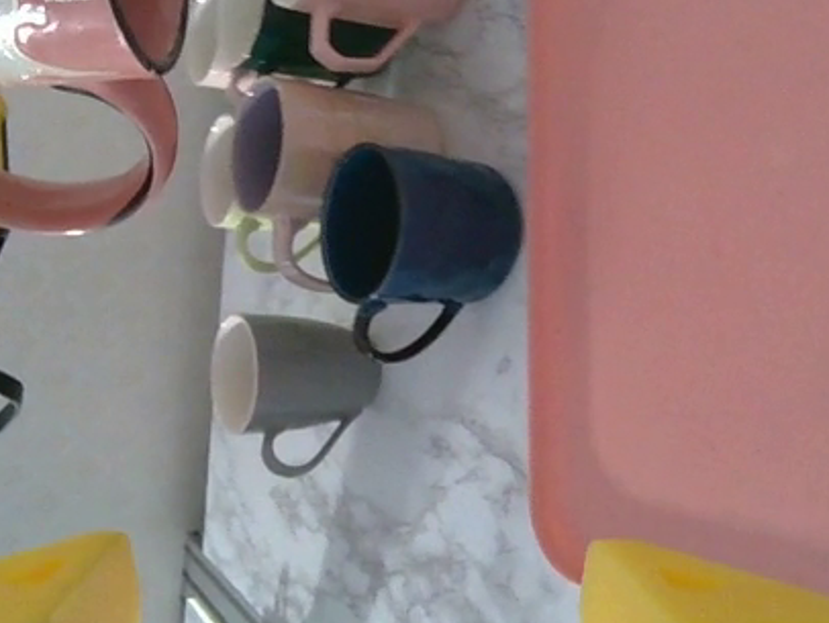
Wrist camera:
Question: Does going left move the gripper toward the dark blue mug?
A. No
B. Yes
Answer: A

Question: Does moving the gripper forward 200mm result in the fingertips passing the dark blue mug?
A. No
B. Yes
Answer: A

